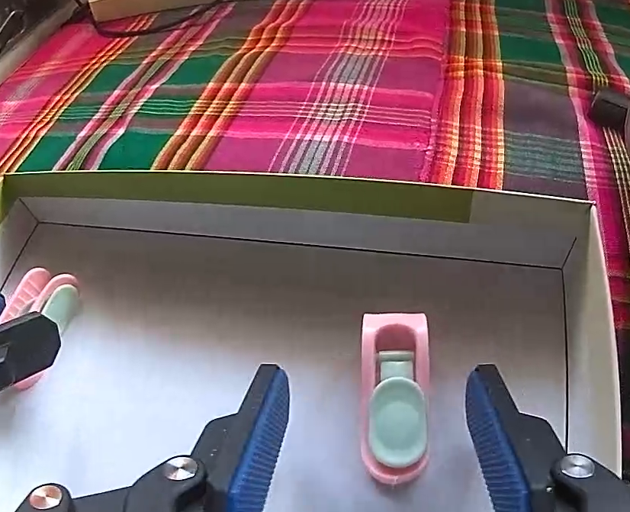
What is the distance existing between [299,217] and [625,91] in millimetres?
193

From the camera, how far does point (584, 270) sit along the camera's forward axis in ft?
0.404

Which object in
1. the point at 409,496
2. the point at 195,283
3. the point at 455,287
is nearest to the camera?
the point at 409,496

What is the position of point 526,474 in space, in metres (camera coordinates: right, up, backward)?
(0.037, -0.039, -0.071)

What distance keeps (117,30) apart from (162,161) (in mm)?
223

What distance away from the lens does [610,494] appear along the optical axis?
0.198ft

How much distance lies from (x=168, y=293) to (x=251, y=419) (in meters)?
0.089

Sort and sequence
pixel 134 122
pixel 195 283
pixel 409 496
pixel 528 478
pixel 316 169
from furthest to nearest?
pixel 134 122
pixel 316 169
pixel 195 283
pixel 409 496
pixel 528 478

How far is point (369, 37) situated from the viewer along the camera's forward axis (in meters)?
0.260

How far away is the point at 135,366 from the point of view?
0.511 feet

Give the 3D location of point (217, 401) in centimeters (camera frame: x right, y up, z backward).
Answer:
(-3.2, -4.6, -14.4)

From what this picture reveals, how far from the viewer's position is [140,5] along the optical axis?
35.2 cm

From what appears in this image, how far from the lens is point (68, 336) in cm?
16.8

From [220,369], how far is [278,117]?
130mm

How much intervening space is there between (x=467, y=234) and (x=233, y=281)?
8.3 cm

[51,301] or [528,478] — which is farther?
[51,301]

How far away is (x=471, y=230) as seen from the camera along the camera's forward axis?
142 millimetres

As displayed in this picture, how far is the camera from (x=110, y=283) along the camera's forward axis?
0.180m

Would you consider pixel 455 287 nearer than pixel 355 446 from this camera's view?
No

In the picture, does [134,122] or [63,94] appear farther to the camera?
[63,94]

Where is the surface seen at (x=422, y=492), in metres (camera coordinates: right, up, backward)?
(0.028, -0.066, -0.117)

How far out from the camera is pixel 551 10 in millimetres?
266
